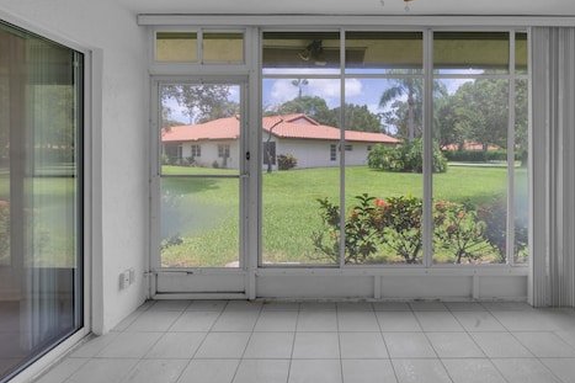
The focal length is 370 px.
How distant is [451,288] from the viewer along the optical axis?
146 inches

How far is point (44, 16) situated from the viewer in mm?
2502

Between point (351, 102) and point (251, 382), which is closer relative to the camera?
point (251, 382)

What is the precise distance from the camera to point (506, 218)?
11.8 ft

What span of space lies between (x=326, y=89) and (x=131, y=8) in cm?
195

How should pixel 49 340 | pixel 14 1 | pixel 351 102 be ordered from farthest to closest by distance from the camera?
1. pixel 351 102
2. pixel 49 340
3. pixel 14 1

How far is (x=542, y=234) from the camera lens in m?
3.39

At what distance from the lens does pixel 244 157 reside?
3840 mm

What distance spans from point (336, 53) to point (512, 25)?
5.60ft

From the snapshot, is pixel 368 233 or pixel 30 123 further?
pixel 368 233

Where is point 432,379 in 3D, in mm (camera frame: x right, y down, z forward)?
(957, 1223, 2441)

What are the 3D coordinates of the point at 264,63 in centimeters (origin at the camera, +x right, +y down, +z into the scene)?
(-23, -130, 374)

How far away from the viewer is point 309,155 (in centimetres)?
376

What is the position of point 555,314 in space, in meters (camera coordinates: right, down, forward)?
(2.49, 1.14, 3.30)

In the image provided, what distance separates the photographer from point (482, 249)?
366 cm

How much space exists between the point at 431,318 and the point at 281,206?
176 cm

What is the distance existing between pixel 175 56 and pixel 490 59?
3.19 metres

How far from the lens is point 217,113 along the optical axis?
3.85m

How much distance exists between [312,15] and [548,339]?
346 centimetres

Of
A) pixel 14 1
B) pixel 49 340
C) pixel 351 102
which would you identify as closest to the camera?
pixel 14 1

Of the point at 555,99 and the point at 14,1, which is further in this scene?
the point at 555,99

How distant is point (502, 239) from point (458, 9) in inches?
90.2

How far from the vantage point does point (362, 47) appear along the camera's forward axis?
3630 mm
